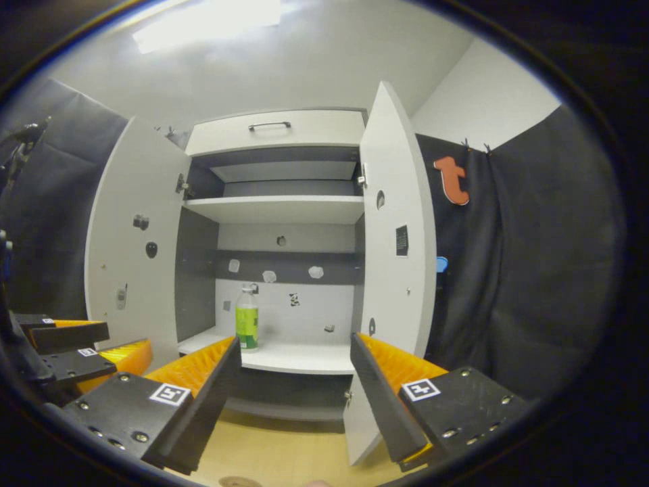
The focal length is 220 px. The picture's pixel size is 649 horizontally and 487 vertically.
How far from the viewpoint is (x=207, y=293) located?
24.76 inches

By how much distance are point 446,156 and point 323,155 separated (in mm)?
744

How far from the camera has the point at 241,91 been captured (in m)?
1.342

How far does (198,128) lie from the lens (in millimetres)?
496

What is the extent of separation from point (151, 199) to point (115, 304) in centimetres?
25.6

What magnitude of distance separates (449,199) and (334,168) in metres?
0.575

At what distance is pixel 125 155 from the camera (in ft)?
0.767

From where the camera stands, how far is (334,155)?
0.560 meters

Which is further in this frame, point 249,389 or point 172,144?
point 249,389

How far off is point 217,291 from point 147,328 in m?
0.380

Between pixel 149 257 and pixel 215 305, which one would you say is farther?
pixel 215 305

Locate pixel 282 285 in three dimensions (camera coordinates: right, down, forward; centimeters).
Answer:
(-13.7, 15.8, 70.3)

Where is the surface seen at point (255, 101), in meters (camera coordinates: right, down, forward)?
(-0.565, -1.508, 1.520)

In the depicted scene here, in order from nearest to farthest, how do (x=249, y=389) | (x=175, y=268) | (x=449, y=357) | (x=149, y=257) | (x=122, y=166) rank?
(x=122, y=166), (x=149, y=257), (x=175, y=268), (x=249, y=389), (x=449, y=357)

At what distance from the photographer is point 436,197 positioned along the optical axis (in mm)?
854

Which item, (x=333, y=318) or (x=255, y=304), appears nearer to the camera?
(x=255, y=304)

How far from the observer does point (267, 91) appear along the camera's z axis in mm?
1423

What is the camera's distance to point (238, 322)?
500 millimetres

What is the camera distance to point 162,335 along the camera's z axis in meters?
0.358

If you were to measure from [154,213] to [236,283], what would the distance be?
42.0 centimetres

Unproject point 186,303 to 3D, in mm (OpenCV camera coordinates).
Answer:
(-383, 194, 500)

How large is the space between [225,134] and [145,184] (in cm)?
29.7

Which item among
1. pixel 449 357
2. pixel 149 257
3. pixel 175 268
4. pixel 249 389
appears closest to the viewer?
pixel 149 257
